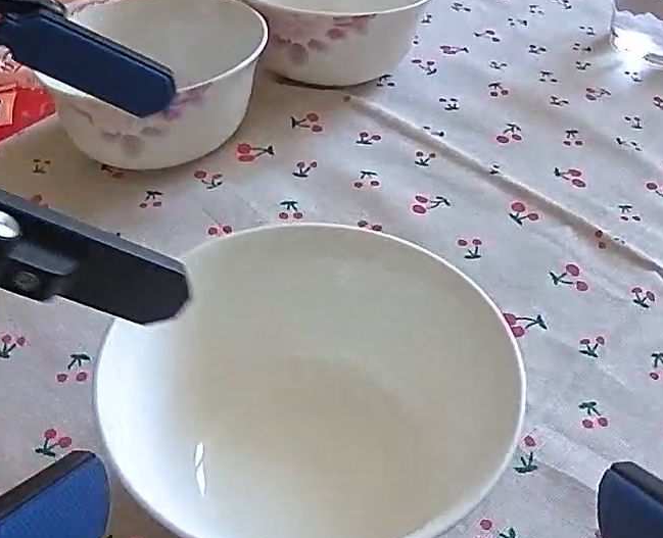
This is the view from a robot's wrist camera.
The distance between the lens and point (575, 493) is 0.226m.
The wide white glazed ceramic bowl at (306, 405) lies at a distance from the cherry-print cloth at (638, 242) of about 0.185m.
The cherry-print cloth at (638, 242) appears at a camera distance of 0.317m.
